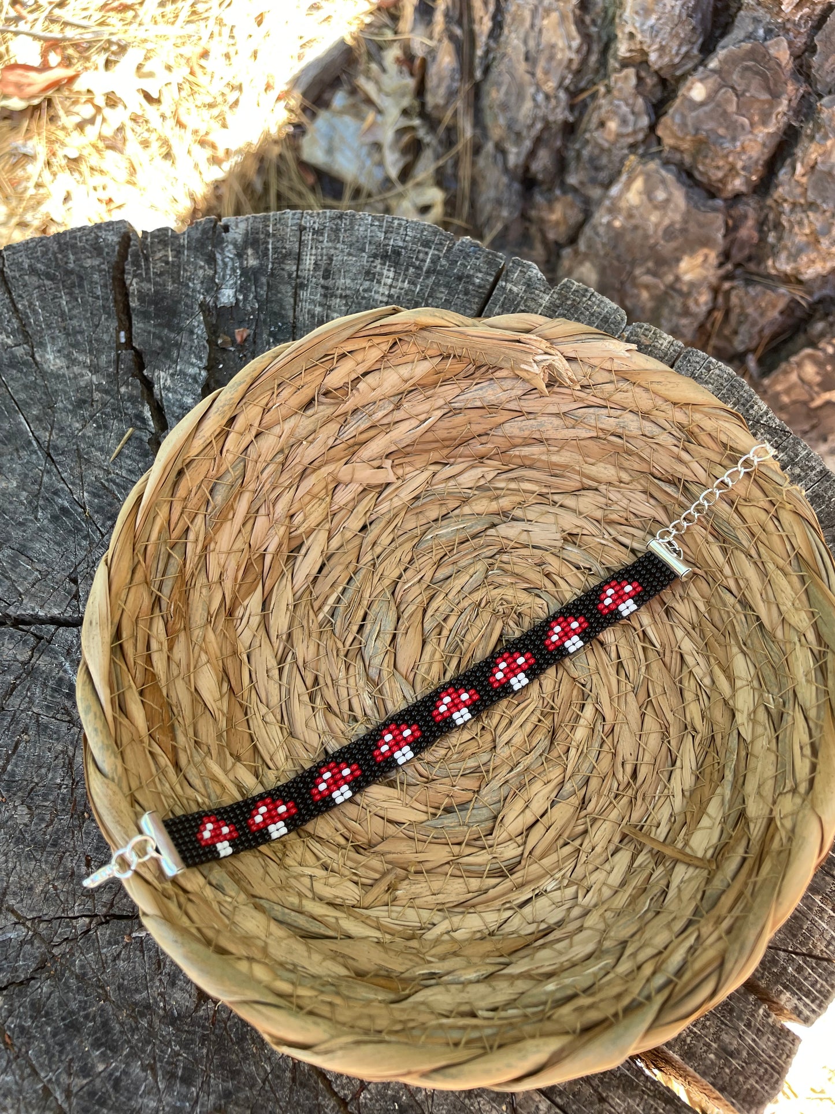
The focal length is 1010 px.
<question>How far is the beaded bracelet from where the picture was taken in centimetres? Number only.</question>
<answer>27.2</answer>
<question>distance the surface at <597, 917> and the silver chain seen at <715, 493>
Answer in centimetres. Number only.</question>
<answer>11.2</answer>
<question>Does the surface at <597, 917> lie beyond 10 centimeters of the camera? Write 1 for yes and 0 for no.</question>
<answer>1</answer>
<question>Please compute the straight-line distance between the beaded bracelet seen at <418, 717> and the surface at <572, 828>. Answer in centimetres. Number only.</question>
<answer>5.0</answer>
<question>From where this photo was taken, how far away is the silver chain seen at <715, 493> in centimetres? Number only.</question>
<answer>26.6</answer>
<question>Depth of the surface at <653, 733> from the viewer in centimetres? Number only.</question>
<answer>26.9</answer>
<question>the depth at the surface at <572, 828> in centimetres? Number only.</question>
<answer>26.5</answer>
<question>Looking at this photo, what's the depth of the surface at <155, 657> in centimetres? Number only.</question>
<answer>24.7</answer>
